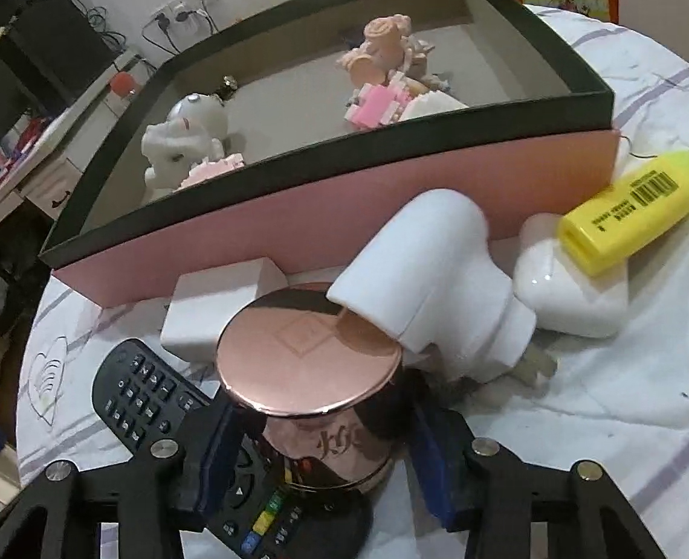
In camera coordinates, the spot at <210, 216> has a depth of 132 mm.
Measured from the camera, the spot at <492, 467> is 70 mm away.
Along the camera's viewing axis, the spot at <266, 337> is 90 mm out.
